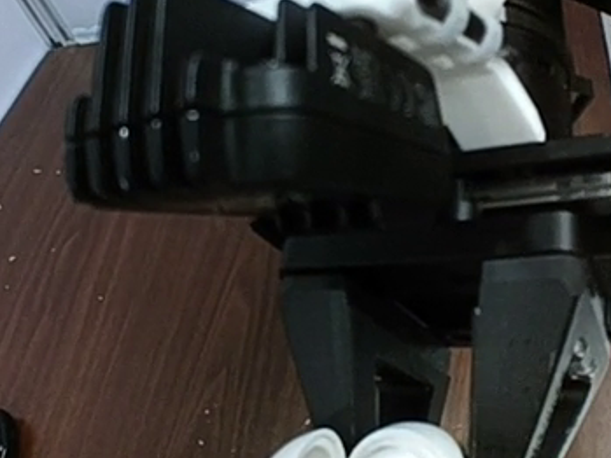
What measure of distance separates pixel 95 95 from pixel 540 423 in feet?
0.317

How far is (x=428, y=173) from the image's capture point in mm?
85

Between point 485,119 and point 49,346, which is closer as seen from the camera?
point 485,119

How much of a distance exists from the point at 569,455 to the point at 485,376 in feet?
0.819

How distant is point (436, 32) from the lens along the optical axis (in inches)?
3.11

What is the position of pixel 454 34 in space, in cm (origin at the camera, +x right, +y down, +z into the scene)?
(2.2, -2.8, 8.1)

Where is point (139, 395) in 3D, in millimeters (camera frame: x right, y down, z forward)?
(-122, 123, 411)

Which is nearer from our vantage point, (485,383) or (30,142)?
(485,383)

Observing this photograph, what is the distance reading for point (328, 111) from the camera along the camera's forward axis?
2.39 inches

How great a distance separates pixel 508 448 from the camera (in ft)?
0.339

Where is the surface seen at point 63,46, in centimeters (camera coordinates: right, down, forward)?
(-36.5, -26.6, 80.2)

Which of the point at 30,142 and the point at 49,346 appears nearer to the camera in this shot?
the point at 49,346

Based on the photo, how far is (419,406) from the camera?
0.153 m

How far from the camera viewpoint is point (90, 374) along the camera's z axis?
43.4 centimetres

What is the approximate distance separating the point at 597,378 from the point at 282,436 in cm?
26.2

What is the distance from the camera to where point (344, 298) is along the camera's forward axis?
0.415 feet

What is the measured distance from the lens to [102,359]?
43.9cm

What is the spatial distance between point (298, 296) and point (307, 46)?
7.9 cm

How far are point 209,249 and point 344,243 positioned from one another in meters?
0.347

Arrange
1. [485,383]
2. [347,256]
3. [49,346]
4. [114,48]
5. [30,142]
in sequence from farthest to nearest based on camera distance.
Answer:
[30,142]
[49,346]
[347,256]
[485,383]
[114,48]

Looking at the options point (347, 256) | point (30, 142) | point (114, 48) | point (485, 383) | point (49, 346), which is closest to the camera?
point (114, 48)

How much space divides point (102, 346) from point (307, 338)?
361 millimetres

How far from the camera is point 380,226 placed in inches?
4.97
